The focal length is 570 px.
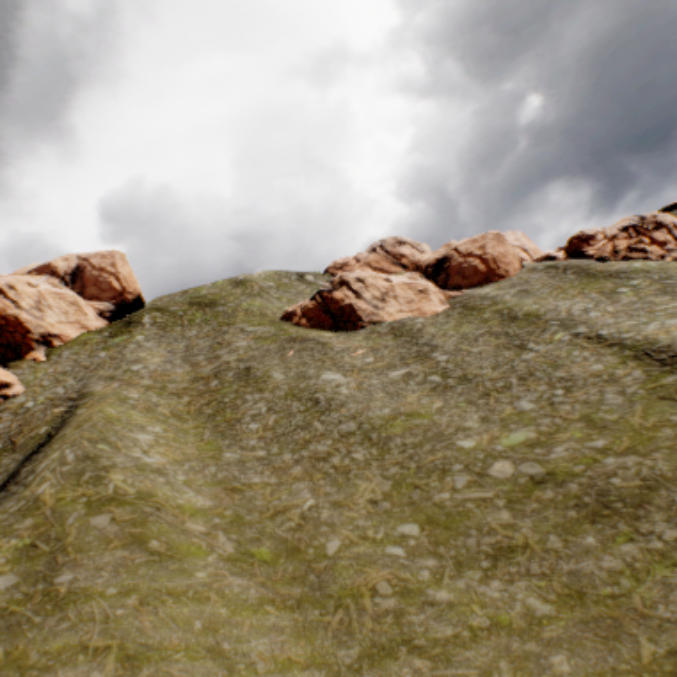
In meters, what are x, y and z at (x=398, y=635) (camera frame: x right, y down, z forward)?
(2.09, 10.30, 19.69)

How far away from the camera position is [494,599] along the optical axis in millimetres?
20415

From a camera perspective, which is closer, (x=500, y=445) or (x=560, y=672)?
(x=560, y=672)

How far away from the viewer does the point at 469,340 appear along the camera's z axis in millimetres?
43991

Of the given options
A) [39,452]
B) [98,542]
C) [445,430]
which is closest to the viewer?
[98,542]

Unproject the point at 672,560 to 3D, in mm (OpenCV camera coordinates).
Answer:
(11413, 7614, 19547)

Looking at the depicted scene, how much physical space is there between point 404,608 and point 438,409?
15.9 metres

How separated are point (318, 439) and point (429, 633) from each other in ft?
53.7

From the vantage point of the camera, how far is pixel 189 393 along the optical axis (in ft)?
155

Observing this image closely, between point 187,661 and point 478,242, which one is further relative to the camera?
point 478,242

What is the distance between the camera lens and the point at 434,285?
200 ft

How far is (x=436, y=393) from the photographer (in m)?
37.8

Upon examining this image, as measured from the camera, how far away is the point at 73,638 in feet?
63.5

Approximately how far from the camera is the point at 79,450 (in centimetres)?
3244

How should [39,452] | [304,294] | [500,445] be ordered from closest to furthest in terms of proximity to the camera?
[500,445] < [39,452] < [304,294]

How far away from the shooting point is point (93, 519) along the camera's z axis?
2651 cm

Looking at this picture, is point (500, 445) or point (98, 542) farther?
point (500, 445)

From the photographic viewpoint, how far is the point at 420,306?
55914 millimetres

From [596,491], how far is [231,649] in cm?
1582

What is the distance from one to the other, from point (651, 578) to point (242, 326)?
49566 mm

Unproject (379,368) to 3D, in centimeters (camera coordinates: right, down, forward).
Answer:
(320, 242, 4475)

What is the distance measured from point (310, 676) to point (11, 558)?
14652mm

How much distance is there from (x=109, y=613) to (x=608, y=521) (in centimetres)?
1912
